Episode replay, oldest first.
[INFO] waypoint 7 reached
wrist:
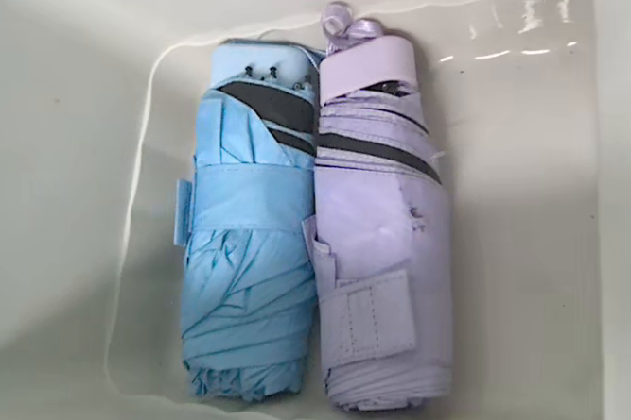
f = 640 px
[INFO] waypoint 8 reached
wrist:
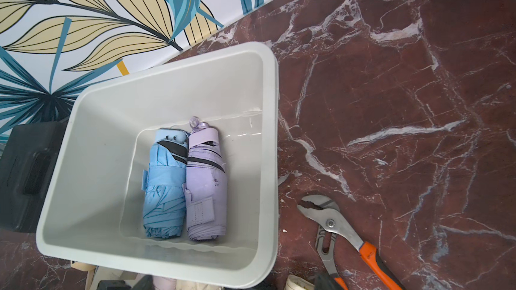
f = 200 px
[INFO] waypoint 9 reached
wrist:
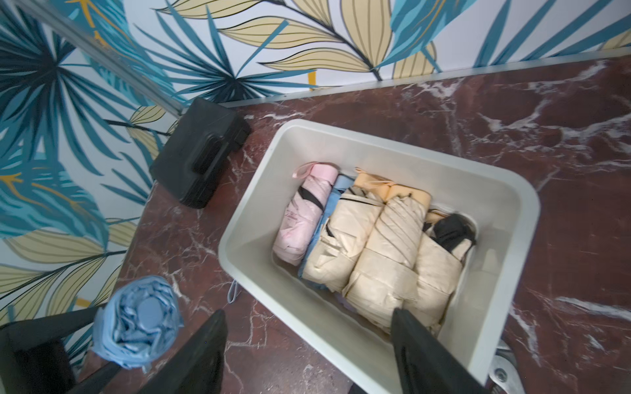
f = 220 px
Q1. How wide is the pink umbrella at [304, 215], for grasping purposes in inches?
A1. 2.3

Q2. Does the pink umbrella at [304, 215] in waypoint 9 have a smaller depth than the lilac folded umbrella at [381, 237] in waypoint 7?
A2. nope

